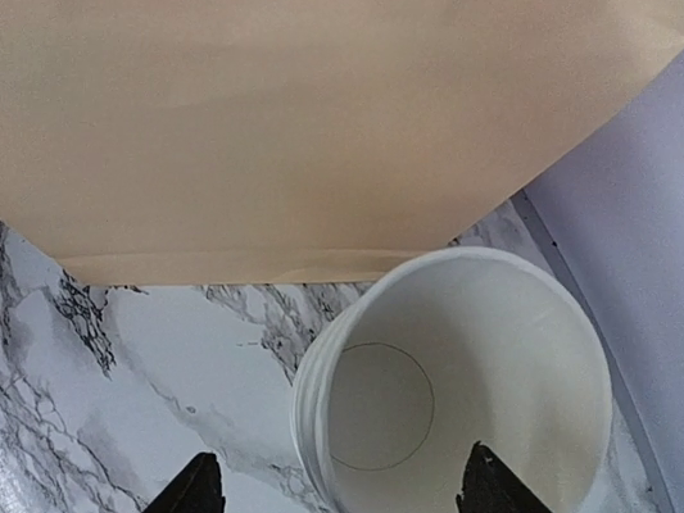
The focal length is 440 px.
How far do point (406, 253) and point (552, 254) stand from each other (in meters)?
0.17

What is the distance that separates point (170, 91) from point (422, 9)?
58 mm

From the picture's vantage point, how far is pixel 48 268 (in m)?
0.25

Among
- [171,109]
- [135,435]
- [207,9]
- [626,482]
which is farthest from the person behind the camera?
[626,482]

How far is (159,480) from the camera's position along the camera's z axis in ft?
0.75

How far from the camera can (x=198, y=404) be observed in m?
0.25

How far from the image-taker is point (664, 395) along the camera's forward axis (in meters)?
0.29

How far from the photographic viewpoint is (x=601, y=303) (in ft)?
1.08

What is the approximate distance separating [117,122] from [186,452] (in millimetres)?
208

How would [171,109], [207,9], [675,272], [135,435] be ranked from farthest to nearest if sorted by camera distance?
1. [675,272]
2. [135,435]
3. [171,109]
4. [207,9]

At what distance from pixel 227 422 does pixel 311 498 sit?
7.0 cm

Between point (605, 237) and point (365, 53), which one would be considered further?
point (605, 237)

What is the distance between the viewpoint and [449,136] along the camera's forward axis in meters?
0.12

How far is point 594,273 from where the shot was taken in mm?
326

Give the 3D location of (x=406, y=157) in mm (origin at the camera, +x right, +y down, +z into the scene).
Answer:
(20, -31, 133)

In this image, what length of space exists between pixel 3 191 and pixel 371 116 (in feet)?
0.41

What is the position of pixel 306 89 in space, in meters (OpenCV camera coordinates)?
(-0.008, -0.039, 0.097)

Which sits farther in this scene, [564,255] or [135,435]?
[564,255]

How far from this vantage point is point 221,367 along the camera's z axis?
0.842 ft

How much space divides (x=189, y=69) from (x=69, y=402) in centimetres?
23.5

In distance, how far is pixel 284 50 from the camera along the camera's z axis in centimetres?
8.4

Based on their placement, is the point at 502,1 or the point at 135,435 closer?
the point at 502,1

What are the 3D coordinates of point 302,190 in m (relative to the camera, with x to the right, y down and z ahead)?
(-0.014, -0.023, 0.151)
